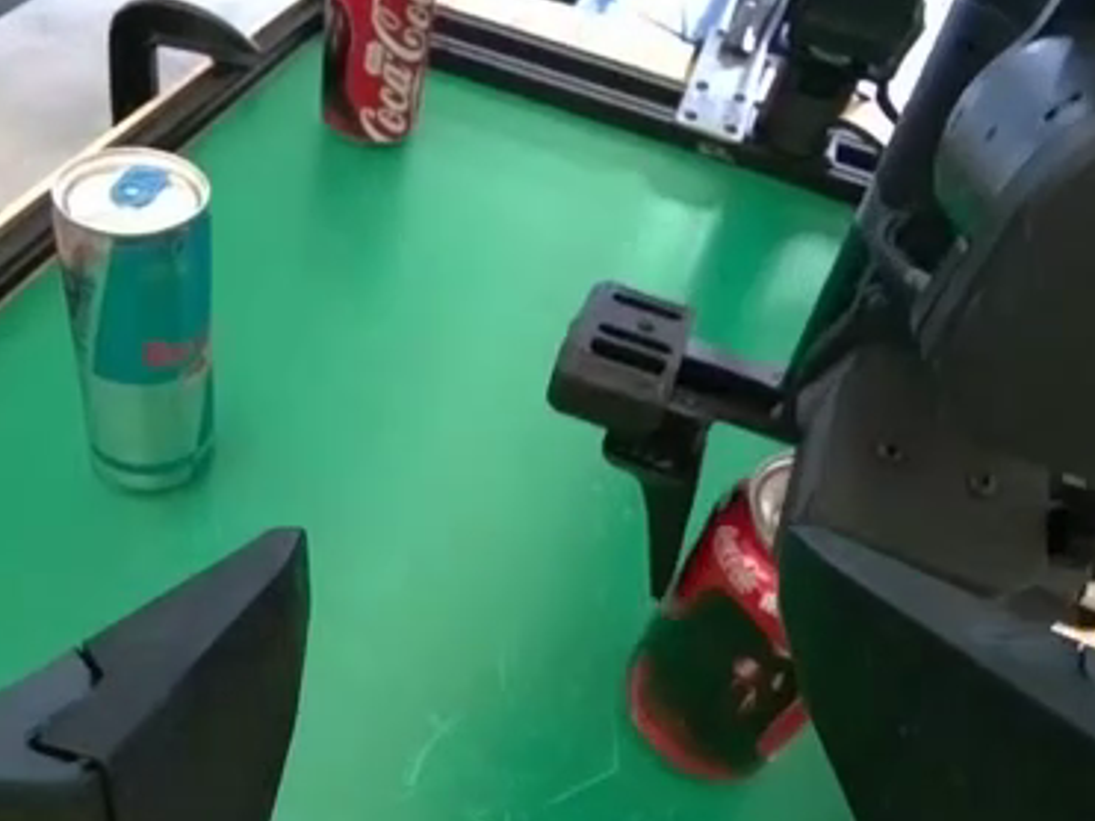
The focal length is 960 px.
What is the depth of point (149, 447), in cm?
38.7
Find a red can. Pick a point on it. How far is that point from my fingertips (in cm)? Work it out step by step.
Where the fingertips would meet: at (545, 571), depth ~ 11.0 cm
Red can: at (379, 13), depth ~ 63.3 cm
Ahead = object depth - fingertip depth = 63.3 - 11.0 = 52.3 cm
Right of the fingertips ~ -6.2 cm
Down from the fingertips ~ -27.8 cm
Distance = sqrt(ahead**2 + right**2 + down**2) = sqrt(52.3**2 + (-6.2)**2 + (-27.8)**2) = 59.6 cm
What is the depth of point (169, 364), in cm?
36.2
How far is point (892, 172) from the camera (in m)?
0.223
